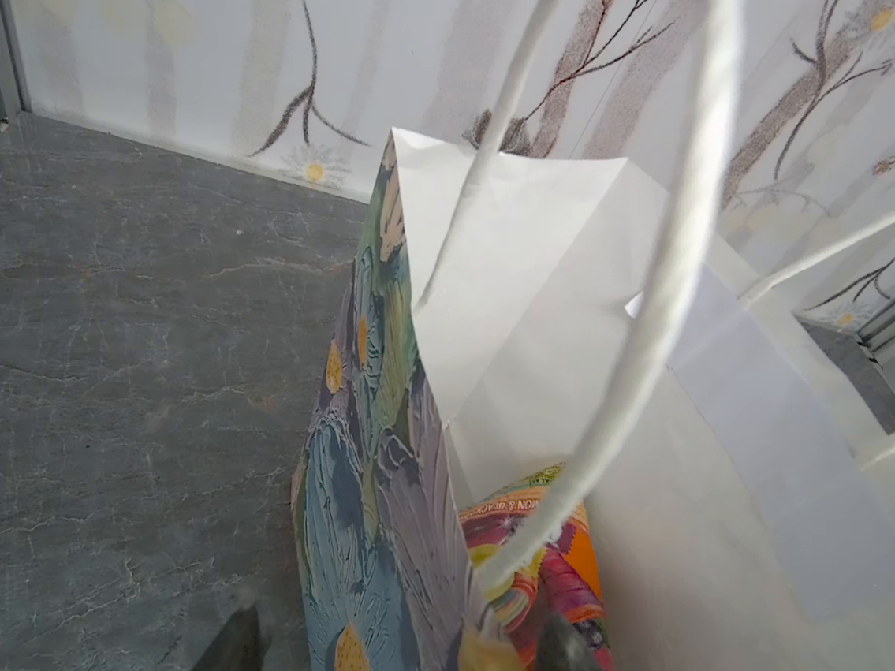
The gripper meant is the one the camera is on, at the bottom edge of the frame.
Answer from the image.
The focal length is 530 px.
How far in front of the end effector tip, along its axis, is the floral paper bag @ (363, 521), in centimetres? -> About 6.1 cm.
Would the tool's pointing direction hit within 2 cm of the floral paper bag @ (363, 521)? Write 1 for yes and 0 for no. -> 0
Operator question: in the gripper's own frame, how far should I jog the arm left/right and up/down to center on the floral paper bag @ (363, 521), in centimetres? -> Left: 0.9 cm / down: 3.5 cm.
